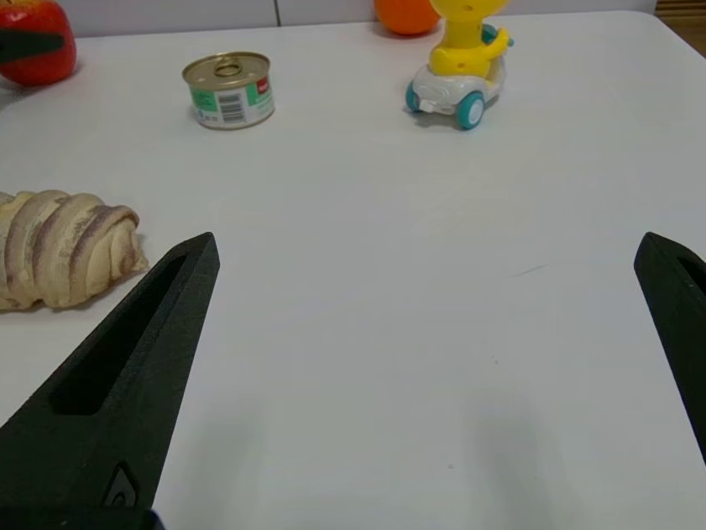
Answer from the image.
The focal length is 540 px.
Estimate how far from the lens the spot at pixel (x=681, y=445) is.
I'd estimate 20.9 centimeters.
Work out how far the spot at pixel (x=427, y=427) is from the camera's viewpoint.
22.3 centimeters from the camera.
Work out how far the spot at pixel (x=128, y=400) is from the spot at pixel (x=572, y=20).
Just about 63.0 centimeters.
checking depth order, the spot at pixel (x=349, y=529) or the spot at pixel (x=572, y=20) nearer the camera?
That's the spot at pixel (x=349, y=529).
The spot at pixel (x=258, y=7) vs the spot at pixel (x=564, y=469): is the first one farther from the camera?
yes
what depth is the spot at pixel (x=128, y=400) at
Somewhere near 8.4 centimeters.
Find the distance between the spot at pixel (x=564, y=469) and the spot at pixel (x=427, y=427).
approx 5.5 centimeters
